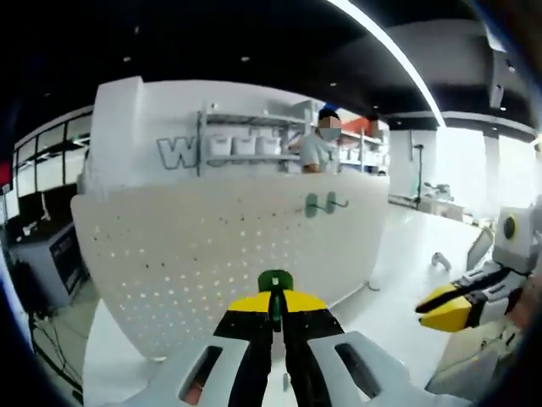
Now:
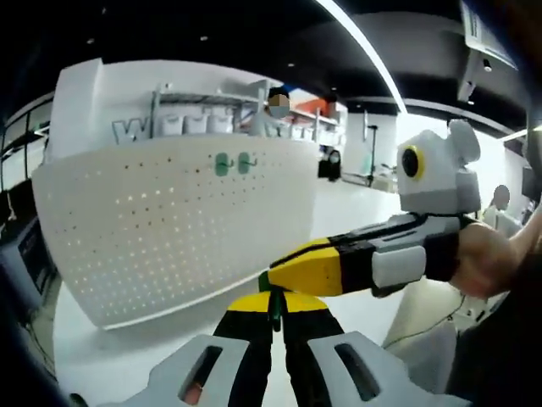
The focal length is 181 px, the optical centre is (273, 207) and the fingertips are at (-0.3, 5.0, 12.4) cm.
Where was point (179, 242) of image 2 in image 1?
[245, 277]
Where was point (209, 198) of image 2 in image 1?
[288, 236]
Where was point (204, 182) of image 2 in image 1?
[288, 224]
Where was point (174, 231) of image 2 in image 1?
[241, 266]
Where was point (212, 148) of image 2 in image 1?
[299, 189]
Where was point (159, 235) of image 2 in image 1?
[222, 269]
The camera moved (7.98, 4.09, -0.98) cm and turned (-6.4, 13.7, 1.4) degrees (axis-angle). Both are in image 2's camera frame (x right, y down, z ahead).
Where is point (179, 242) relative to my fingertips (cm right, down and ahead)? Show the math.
Same point in image 1: (245, 277)
Lens distortion: too large to triangulate
Depth ≈ 31.2 cm
Right of the camera ≈ -18.3 cm
Down from the camera ≈ 7.0 cm
From the fingertips = (right, down, depth) - fingertips = (-18.3, 7.0, 31.2) - (-0.3, 5.0, 12.4) = (-18.0, 2.0, 18.8) cm
Is that point where the fingertips would close? no
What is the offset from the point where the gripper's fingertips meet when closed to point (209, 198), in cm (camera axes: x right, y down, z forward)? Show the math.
Same point in image 1: (288, 236)
Lens distortion: too large to triangulate
Depth ≈ 33.5 cm
Right of the camera ≈ -12.4 cm
Down from the camera ≈ -1.6 cm
From the fingertips = (right, down, depth) - fingertips = (-12.4, -1.6, 33.5) - (-0.3, 5.0, 12.4) = (-12.1, -6.6, 21.1) cm
Is that point where the fingertips would close? no
